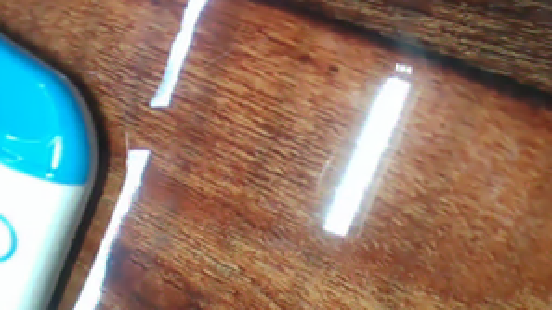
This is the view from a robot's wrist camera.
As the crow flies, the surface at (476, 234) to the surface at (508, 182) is 25mm.
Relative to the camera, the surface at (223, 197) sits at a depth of 400mm.
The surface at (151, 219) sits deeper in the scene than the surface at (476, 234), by 84mm.
